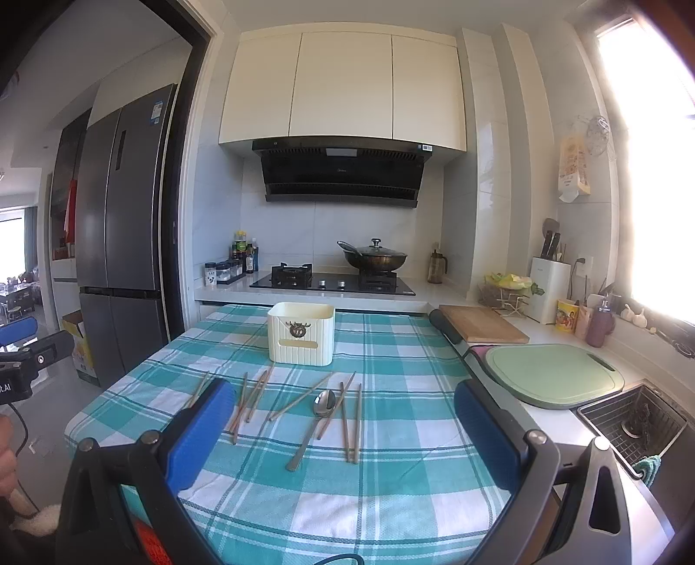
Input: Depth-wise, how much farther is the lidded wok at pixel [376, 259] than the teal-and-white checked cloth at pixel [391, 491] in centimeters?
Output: It's 92.4 centimetres deeper.
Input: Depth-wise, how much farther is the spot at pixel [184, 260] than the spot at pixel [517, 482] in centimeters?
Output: It's 94.2 centimetres deeper.
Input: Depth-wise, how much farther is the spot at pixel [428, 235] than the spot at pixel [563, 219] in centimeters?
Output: It's 75.1 centimetres deeper.
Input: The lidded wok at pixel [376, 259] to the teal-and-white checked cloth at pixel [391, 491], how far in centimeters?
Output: 103.3 centimetres or so.
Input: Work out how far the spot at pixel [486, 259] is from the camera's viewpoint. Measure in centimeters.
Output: It's about 110.3 centimetres away.
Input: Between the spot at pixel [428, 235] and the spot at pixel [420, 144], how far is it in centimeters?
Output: About 61.4 centimetres, straight-line.
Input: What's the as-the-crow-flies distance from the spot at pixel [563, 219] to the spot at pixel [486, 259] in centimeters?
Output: The distance is about 43.2 centimetres.
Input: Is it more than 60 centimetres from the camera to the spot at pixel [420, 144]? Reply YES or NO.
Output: YES
